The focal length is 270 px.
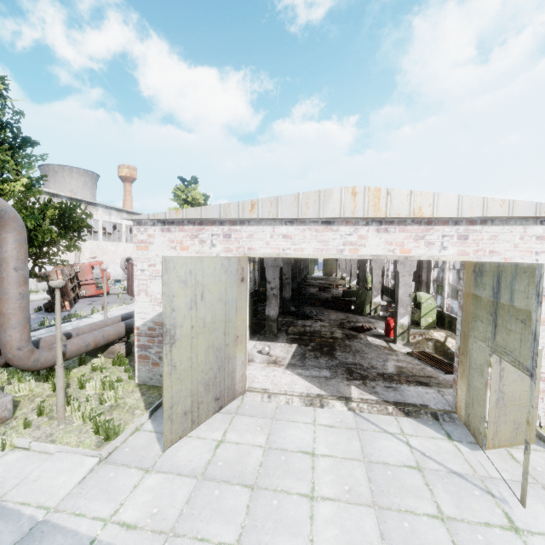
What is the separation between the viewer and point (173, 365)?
5473mm

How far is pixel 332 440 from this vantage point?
5957mm

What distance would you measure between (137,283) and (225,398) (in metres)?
4.24

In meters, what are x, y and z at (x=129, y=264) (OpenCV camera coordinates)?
(-13.51, -0.76, 25.66)

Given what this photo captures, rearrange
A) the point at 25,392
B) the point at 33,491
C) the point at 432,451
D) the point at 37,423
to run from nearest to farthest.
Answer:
the point at 33,491, the point at 432,451, the point at 37,423, the point at 25,392

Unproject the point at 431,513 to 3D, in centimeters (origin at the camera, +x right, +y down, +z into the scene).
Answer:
(250, 380, 429)

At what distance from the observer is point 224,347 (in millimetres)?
6848

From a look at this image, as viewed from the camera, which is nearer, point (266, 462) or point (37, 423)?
point (266, 462)

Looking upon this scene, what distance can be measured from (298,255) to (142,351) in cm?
557

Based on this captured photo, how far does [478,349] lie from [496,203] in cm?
335

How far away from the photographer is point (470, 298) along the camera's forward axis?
6.32 m

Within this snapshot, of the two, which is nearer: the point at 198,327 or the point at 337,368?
the point at 198,327

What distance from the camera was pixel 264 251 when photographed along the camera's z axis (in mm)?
7512

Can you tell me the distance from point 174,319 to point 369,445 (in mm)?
4893

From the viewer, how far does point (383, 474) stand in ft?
16.6

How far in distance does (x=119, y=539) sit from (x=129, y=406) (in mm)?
3694

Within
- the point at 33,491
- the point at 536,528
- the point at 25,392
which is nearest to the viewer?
the point at 536,528

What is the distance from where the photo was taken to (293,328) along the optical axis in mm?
14789

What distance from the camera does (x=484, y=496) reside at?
15.1 feet

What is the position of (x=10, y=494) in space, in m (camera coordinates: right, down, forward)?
(-4.30, 3.64, 4.48)

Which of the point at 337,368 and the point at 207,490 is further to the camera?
the point at 337,368

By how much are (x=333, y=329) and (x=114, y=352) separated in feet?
33.4

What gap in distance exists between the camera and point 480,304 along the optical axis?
584 centimetres
